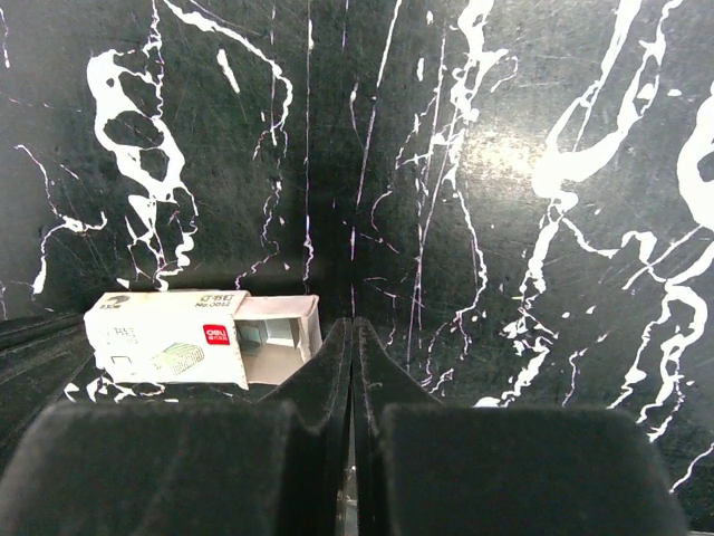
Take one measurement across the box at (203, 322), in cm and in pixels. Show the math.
Physical size ≈ 3.3 cm
Edges: (203, 290), (203, 382)
Size in pixels = 382 - 290 = 92 px
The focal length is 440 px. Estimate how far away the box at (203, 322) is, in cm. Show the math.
Distance from the camera = focal length × physical size / size in pixels = 440 × 3.3 / 92 = 15.8 cm
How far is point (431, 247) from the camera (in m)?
0.14
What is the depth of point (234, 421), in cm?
3.3
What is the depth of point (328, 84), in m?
0.12
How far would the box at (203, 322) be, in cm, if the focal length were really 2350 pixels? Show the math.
Distance from the camera = focal length × physical size / size in pixels = 2350 × 3.3 / 92 = 84.3 cm
